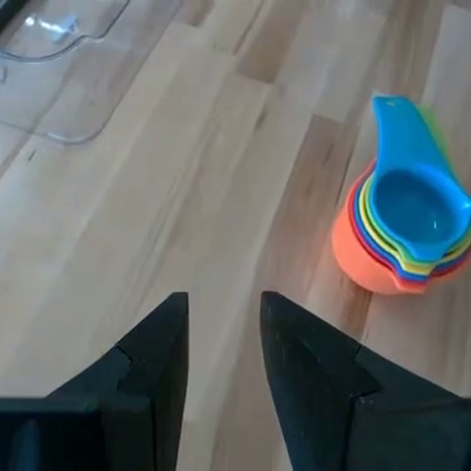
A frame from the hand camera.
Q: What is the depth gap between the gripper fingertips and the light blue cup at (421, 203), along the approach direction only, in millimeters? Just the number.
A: 178
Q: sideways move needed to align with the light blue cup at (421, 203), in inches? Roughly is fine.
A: right 6
